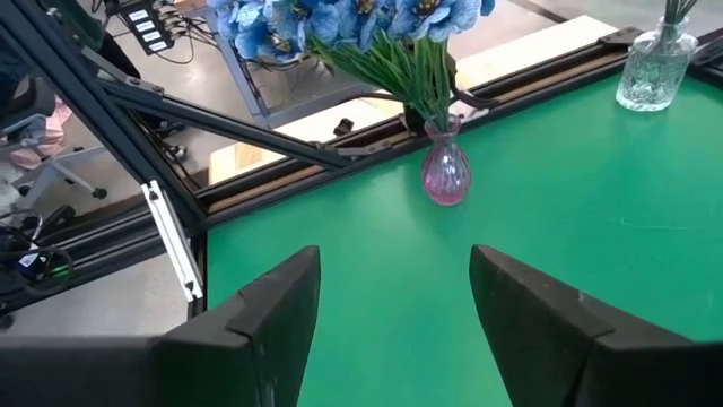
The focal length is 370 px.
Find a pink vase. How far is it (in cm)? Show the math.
Pixel: (445, 165)
Edge pixels: (424, 160), (467, 160)
Span in the image = 467 - 424 = 43 px
Actual span ≈ 4.8 cm
Depth = focal length × actual span / span in the image = 370 × 4.8 / 43 = 41.3 cm
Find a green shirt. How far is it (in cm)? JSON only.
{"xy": [86, 27], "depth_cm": 34.9}
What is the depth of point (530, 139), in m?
0.50
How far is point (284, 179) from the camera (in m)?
0.55
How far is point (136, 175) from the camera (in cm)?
43.0
